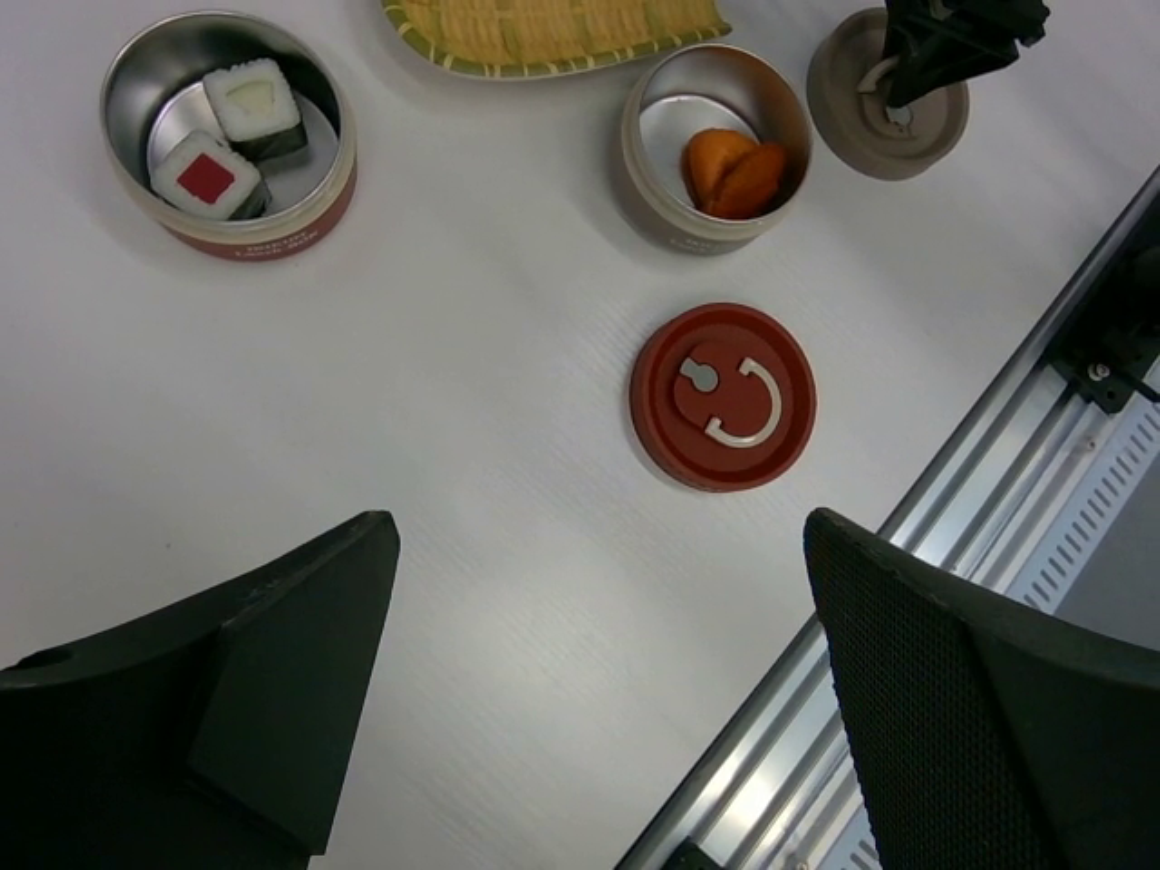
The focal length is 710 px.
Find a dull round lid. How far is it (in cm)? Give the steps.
Location: (883, 145)
Edges: (820, 45), (942, 156)
Size in pixels = sqrt((942 - 820)^2 + (156 - 45)^2) = 165 px
Actual size: about 11.1 cm
Distance = focal length * actual size / size in pixels = 710 * 11.1 / 165 = 47.8 cm
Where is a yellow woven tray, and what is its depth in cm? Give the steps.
Location: (477, 37)
Edges: (405, 39), (700, 39)
Size in pixels = 700 - 405 = 295 px
Actual size: about 17.5 cm
Distance = focal length * actual size / size in pixels = 710 * 17.5 / 295 = 42.1 cm
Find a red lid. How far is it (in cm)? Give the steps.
Location: (722, 397)
Edges: (693, 311), (752, 486)
Size in pixels = sqrt((752 - 693)^2 + (486 - 311)^2) = 185 px
Actual size: about 11.1 cm
Distance = focal length * actual size / size in pixels = 710 * 11.1 / 185 = 42.6 cm
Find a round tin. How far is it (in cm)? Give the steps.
Location: (154, 104)
Edges: (104, 135), (354, 135)
Size in pixels = 354 - 104 = 250 px
Actual size: about 11.4 cm
Distance = focal length * actual size / size in pixels = 710 * 11.4 / 250 = 32.4 cm
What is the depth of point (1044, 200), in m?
0.52
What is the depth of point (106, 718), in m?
0.06
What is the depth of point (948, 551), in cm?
47.0
